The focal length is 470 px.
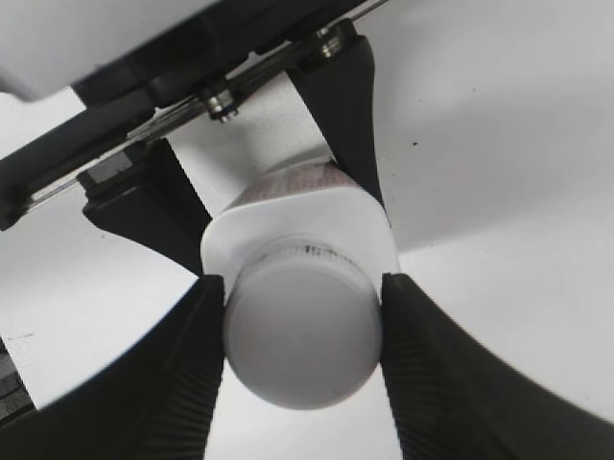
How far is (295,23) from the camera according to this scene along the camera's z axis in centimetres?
12.4

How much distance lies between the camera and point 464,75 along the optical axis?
0.198 m

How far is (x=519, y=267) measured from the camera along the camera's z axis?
217 mm

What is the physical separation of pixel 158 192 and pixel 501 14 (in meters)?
0.152

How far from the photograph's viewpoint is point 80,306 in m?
0.237

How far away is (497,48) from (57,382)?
26.8 cm

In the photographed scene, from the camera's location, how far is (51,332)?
0.242 metres

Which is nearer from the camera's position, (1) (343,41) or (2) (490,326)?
(1) (343,41)

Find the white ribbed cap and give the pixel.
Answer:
(300, 331)

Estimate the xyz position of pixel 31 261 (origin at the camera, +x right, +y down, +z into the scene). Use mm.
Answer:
(-136, 24, 233)

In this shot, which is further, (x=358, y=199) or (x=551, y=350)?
(x=551, y=350)

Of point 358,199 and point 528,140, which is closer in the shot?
point 358,199

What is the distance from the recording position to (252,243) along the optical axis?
12.5cm

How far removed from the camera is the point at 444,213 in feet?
0.700

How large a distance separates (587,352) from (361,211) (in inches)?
6.67

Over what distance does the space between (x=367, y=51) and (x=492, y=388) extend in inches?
3.88

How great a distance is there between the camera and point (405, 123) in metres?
0.204

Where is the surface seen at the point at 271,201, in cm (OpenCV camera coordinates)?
(-1.0, -0.3, 12.5)
